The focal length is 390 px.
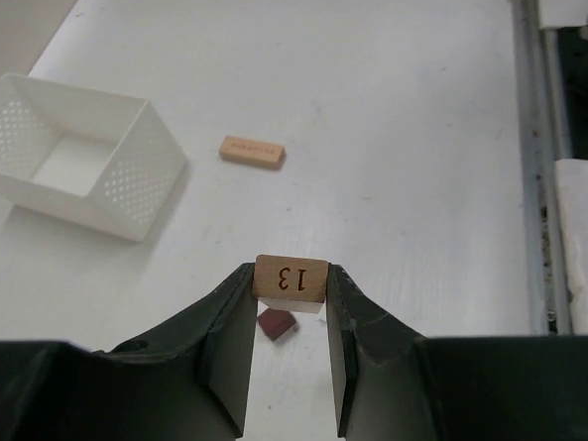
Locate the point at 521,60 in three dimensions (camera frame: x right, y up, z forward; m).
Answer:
(0.282, 0.199, 0.475)

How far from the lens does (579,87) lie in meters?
0.42

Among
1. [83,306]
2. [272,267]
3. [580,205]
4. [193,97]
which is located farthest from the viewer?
[193,97]

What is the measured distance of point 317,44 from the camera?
0.54m

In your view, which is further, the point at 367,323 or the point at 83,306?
the point at 83,306

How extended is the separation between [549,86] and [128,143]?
1.546ft

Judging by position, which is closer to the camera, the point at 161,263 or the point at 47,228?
the point at 161,263

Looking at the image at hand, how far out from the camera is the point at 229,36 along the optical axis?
0.58 metres

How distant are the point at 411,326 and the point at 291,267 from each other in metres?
0.25

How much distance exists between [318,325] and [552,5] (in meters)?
0.61

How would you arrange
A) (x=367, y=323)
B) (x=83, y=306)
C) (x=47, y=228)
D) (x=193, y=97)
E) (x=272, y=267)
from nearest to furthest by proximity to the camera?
1. (x=367, y=323)
2. (x=272, y=267)
3. (x=83, y=306)
4. (x=47, y=228)
5. (x=193, y=97)

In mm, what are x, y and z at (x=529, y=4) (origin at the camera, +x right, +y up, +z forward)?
(320, 293, 518)

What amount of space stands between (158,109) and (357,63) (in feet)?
0.89

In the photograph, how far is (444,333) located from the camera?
33.8 centimetres

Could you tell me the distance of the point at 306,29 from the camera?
0.56 m

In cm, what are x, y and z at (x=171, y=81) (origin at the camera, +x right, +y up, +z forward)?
(-17.1, 19.3, 54.8)

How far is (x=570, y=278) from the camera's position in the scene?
1.123ft

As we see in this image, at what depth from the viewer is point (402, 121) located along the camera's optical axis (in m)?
0.45

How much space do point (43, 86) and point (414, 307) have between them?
46.6 centimetres

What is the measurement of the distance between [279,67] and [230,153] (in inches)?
6.18

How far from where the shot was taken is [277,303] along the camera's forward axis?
113 millimetres

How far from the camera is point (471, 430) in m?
0.03
